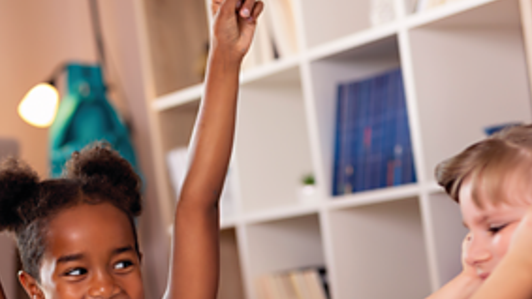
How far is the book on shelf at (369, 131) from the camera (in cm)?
212.7
